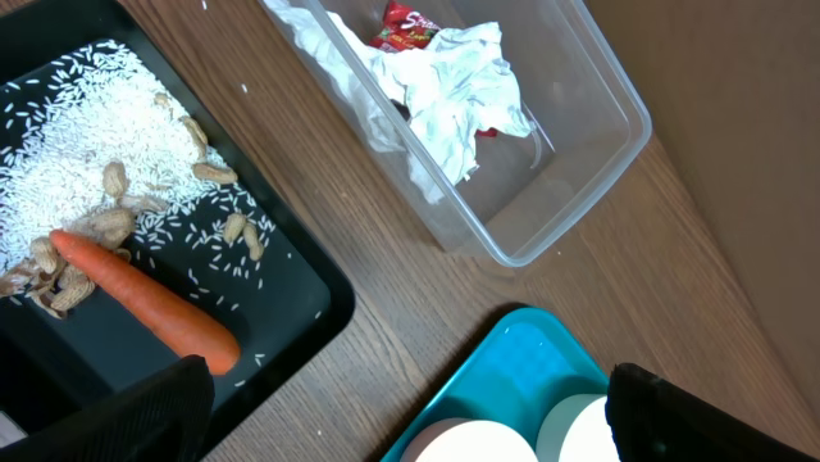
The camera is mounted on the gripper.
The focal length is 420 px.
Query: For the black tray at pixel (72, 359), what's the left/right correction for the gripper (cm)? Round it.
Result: 22 left
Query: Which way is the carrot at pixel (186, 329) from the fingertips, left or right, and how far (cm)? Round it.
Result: 14 left
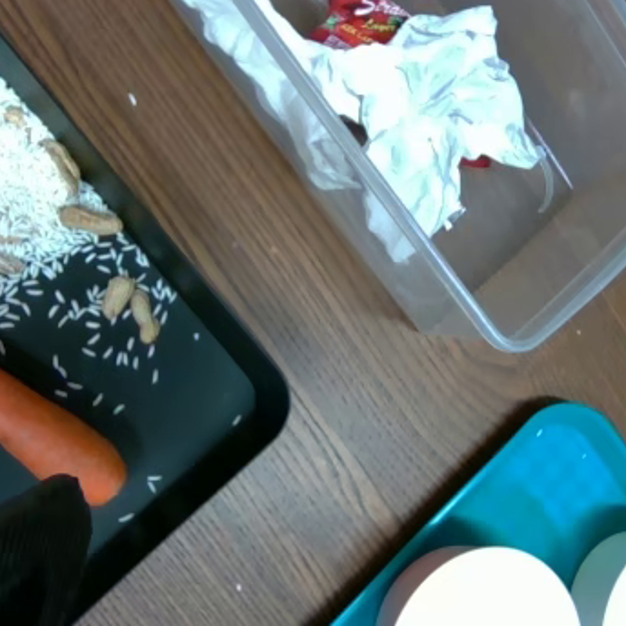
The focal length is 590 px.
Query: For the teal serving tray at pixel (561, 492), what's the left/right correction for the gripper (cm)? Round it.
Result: 13 right
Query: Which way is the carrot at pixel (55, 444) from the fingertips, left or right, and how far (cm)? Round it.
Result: 14 left
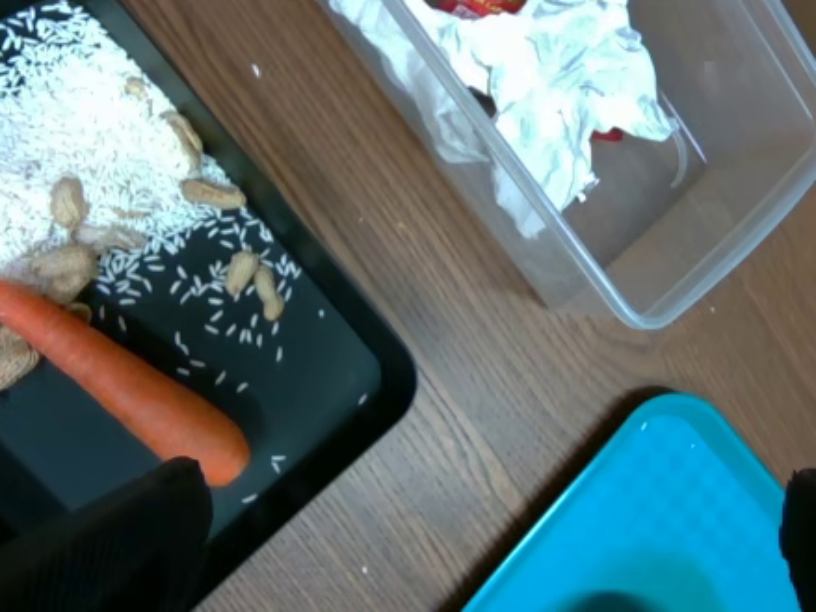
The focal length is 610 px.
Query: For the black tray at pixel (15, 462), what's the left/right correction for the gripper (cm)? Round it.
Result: 21 left
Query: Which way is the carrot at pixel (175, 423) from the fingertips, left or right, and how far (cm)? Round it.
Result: 14 left
